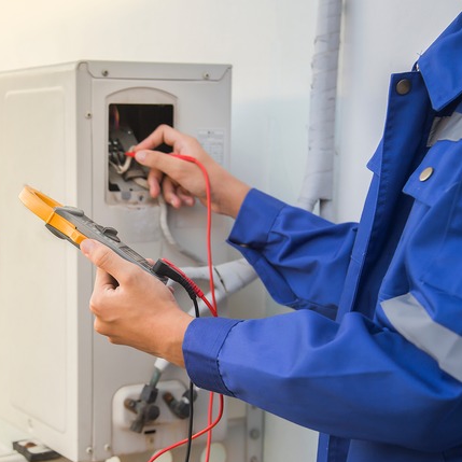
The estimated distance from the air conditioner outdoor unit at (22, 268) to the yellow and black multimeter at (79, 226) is 0.30 m.
